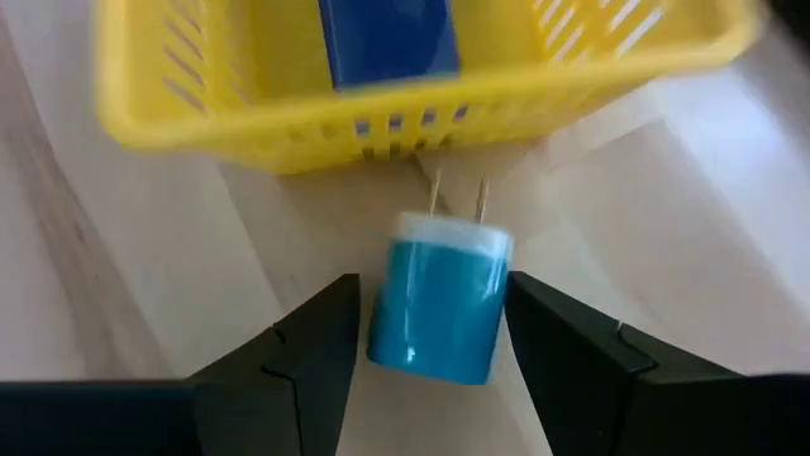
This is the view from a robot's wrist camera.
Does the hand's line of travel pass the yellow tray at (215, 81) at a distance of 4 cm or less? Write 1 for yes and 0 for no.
0
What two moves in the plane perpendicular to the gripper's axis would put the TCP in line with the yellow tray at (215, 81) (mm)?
57 to the left, 53 up
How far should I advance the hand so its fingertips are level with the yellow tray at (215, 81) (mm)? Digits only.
13
